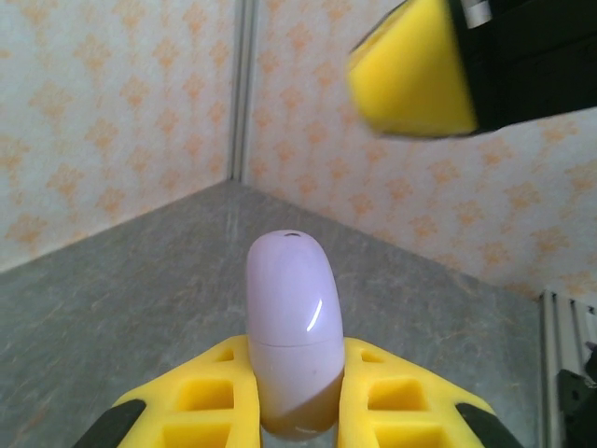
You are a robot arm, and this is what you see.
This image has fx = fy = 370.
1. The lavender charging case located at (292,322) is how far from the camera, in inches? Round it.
3 inches
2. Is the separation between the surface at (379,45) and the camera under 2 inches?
No
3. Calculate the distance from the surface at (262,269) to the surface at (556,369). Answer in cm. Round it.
61 centimetres
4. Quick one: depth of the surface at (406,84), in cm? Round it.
13 centimetres
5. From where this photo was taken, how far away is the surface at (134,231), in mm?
662 millimetres
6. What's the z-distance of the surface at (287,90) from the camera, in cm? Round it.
81 centimetres
